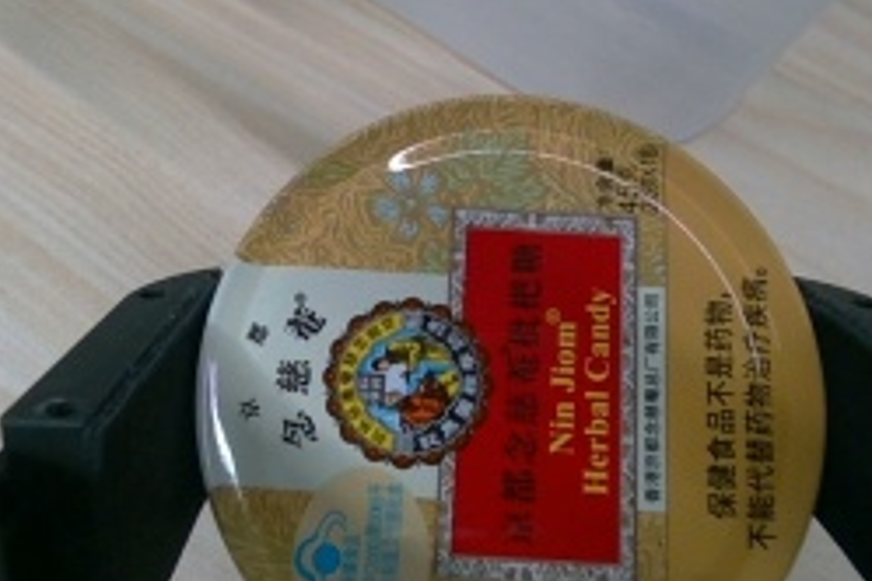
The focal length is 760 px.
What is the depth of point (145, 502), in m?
0.072
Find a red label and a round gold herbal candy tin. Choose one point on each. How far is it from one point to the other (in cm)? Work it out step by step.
Red label: at (537, 495), depth ≈ 7.6 cm
Round gold herbal candy tin: at (509, 404), depth ≈ 7.8 cm
Gap across the image ≈ 0.9 cm
Depth gap = 7.8 - 7.6 = 0.2 cm
Total distance = sqrt(gap across the image^2 + depth gap^2) = sqrt(0.9^2 + 0.2^2) = 0.9 cm
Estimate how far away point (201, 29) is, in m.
0.185
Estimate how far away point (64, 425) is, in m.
0.062
